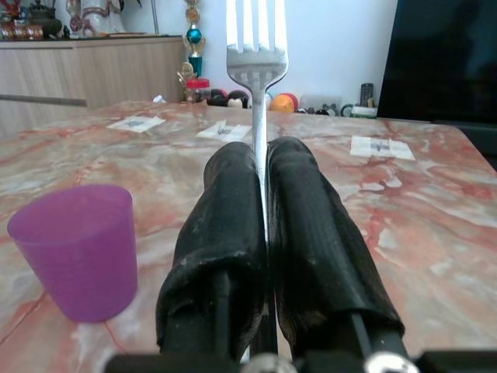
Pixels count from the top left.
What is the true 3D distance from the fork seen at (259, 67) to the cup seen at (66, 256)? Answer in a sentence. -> The vector from the fork seen at (259, 67) to the cup seen at (66, 256) has a length of 160 millimeters.
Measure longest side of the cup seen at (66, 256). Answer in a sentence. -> The overall length of the cup seen at (66, 256) works out to 97 millimeters.
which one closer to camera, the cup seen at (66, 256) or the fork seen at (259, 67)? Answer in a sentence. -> Depth-wise, of the cup seen at (66, 256) and the fork seen at (259, 67), the nearer is the fork.
